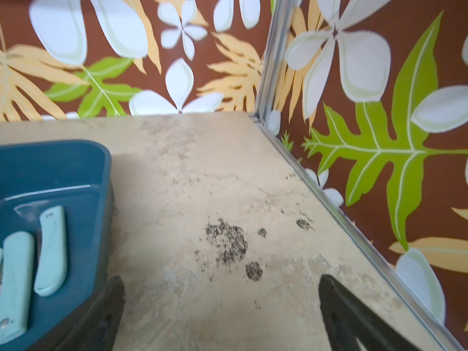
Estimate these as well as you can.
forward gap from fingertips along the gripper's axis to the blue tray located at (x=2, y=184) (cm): 14
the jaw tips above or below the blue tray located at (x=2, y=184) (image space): below
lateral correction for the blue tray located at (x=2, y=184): left
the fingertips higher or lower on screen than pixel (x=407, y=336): higher
